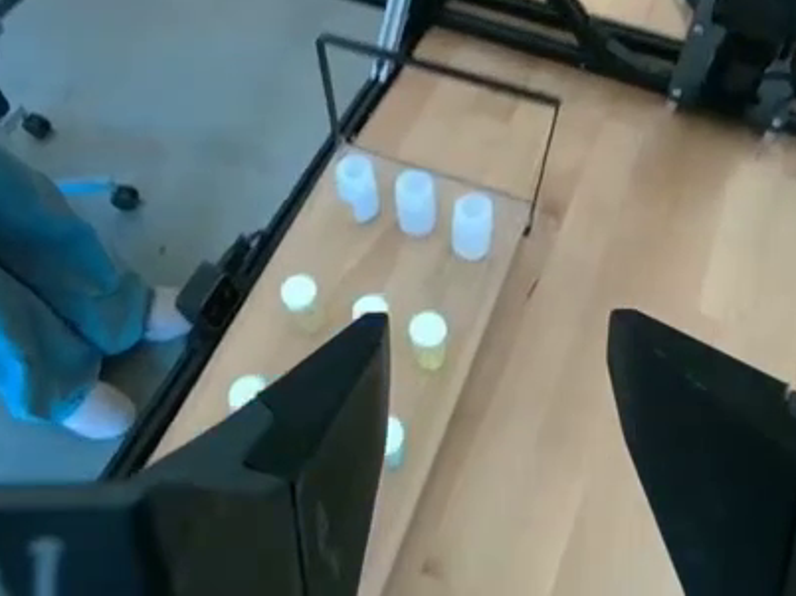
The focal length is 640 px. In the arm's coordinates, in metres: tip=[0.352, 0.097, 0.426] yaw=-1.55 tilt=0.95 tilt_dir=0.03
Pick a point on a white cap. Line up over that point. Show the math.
White cap: pixel (428, 327)
Where the gripper would land: (467, 594)
Offset right in the picture: about -0.027 m
Offset up in the picture: about 0.162 m
Picture right, in the arm's axes = (cos(yaw), sin(yaw)) = (cos(-1.55), sin(-1.55)) = (0.021, -1.000)
Picture up, in the arm's axes = (-sin(yaw), cos(yaw)) = (1.000, 0.021)
Move = offset right * picture right + offset up * picture up = -0.027 * (0.021, -1.000) + 0.162 * (1.000, 0.021) = (0.161, 0.030) m
New position = tip + move = (0.352, 0.097) + (0.161, 0.030) = (0.513, 0.127) m
Length of the move = sqrt(0.161^2 + 0.030^2) = 0.164 m
Lined up already (within 0.02 m)? 0.164 >= 0.02, so no
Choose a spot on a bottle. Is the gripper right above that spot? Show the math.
Bottle: pixel (414, 183)
Where the gripper would land: (467, 594)
Offset right in the picture: about -0.040 m
Offset up in the picture: about 0.291 m
Picture right, in the arm's axes = (cos(yaw), sin(yaw)) = (cos(-1.55), sin(-1.55)) = (0.021, -1.000)
Picture up, in the arm's axes = (-sin(yaw), cos(yaw)) = (1.000, 0.021)
Move = offset right * picture right + offset up * picture up = -0.040 * (0.021, -1.000) + 0.291 * (1.000, 0.021) = (0.290, 0.046) m
New position = tip + move = (0.352, 0.097) + (0.290, 0.046) = (0.642, 0.143) m
Length of the move = sqrt(0.290^2 + 0.046^2) = 0.294 m
Lined up (within 0.02 m)? 0.294 >= 0.02, so no
